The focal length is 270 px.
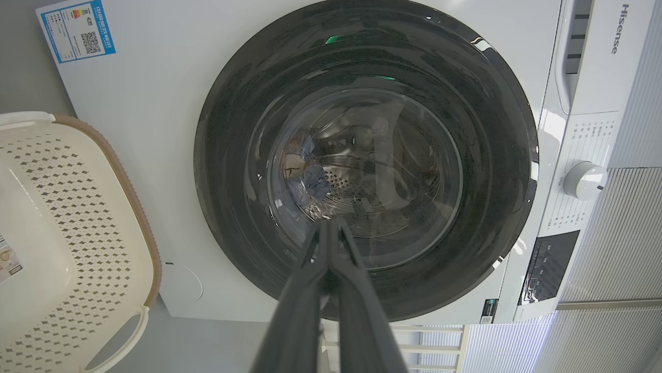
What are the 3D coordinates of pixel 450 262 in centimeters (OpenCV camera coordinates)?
(17.5, 11.0, 39.0)

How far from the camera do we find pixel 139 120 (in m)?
0.389

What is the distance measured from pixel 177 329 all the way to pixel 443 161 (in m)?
0.683

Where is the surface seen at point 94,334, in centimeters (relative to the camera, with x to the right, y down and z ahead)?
(-30.7, 19.2, 34.2)

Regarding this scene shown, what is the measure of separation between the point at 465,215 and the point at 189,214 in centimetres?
42.9

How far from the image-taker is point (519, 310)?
1.475 ft

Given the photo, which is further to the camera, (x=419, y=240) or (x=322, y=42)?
(x=419, y=240)

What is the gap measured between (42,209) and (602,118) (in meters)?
0.751

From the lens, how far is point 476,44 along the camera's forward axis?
0.868ft

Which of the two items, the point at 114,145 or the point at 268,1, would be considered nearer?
the point at 268,1

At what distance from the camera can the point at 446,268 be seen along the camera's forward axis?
394 millimetres

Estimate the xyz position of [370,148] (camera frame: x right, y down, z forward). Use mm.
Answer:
(59, -57, 399)

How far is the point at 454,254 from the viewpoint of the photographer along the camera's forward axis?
1.268 feet

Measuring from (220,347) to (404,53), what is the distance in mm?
896

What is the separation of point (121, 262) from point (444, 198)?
1.601ft

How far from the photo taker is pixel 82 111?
39.9 cm

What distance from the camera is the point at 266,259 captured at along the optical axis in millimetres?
415

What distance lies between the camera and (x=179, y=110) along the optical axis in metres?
0.371

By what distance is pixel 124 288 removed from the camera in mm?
396

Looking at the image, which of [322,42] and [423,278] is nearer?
[322,42]

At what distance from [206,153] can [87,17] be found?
248 mm
